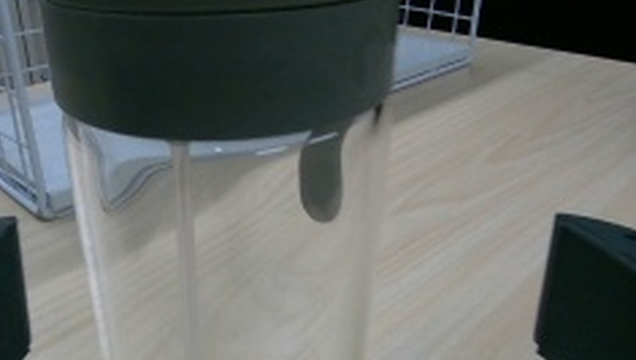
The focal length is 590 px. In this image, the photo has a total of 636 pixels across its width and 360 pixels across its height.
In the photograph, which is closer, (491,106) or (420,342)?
(420,342)

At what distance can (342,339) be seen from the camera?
0.373 ft

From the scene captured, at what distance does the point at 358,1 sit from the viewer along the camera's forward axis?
0.09m

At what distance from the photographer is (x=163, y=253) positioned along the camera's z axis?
94mm

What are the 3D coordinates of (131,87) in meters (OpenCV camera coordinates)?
(-0.027, -0.013, 0.082)

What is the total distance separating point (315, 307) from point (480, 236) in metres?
0.20

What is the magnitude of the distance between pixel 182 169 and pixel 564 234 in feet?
0.20

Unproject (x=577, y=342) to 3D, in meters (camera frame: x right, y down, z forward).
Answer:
(0.039, 0.025, 0.094)

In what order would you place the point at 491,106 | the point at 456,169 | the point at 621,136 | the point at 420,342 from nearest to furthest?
the point at 420,342
the point at 456,169
the point at 621,136
the point at 491,106

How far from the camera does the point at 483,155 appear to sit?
0.37 meters

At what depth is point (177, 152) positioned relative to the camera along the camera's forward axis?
86 mm

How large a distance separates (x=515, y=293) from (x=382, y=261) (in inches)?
2.12

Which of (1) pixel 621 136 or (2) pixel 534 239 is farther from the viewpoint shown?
(1) pixel 621 136

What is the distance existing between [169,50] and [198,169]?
0.060ft

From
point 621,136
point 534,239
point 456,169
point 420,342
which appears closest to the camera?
point 420,342

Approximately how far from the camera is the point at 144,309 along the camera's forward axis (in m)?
0.10

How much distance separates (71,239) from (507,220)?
210 mm

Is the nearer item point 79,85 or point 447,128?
point 79,85

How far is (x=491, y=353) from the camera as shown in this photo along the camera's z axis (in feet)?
0.70

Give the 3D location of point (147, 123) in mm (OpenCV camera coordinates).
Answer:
(-25, -8, 84)

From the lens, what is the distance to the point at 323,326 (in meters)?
0.11

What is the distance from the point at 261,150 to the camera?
8.7cm

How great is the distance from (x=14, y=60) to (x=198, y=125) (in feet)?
0.66
